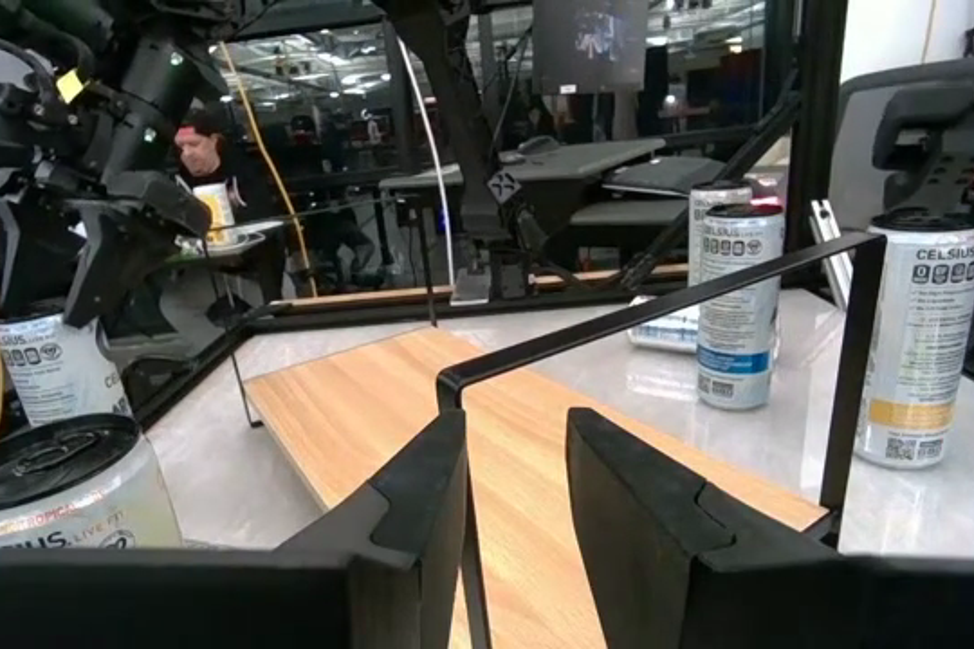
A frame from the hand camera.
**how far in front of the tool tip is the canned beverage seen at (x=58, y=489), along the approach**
Around 1.6 in to go.

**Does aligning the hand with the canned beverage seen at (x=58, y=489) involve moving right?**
no

